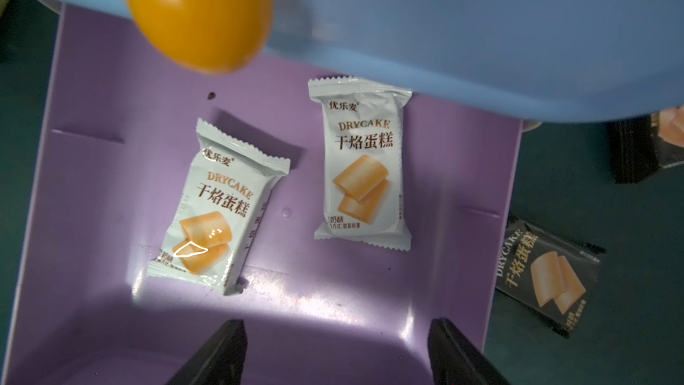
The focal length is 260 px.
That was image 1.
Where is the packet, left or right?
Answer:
Left.
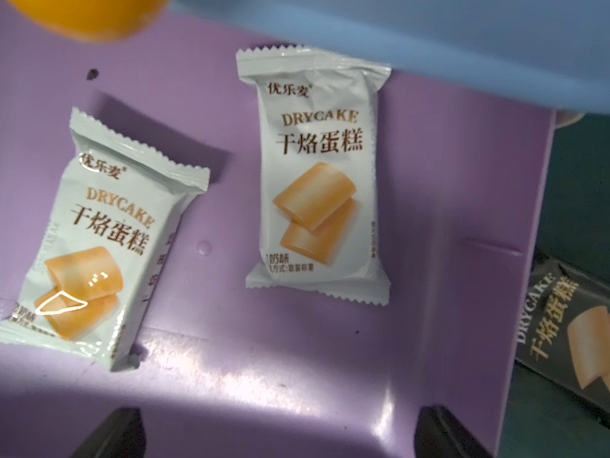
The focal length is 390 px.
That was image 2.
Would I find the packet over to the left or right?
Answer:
Left.
